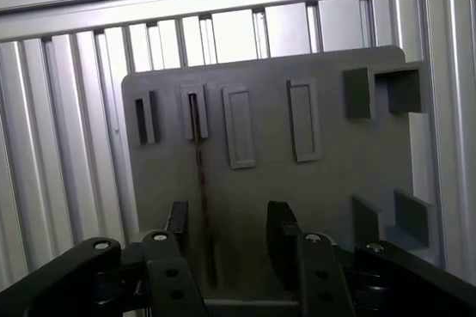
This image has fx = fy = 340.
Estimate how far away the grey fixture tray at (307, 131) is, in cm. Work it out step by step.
Real size ≈ 20.3 cm
Edges: (135, 193), (410, 163)
Size in the image = √((410 − 135)² + (193 − 163)²) = 277 px
Depth = focal length × real size / size in the image = 340 × 20.3 / 277 = 24.9 cm
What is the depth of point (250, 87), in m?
0.241
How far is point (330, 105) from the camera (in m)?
0.242
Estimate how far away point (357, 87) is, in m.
0.222
